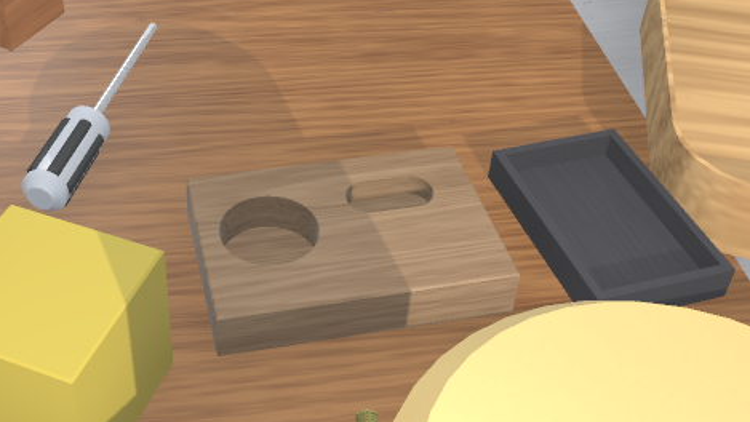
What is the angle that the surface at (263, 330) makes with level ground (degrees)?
90

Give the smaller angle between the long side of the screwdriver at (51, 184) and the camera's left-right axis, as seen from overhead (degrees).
79

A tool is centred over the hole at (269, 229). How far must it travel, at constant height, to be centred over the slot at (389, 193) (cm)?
3.9

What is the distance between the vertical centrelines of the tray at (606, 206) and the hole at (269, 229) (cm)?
10.1

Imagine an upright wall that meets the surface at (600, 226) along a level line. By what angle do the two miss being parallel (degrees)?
90

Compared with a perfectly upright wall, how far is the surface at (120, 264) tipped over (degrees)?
90

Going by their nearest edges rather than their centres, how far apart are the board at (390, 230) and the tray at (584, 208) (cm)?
1.4

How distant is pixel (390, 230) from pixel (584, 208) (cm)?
6.8

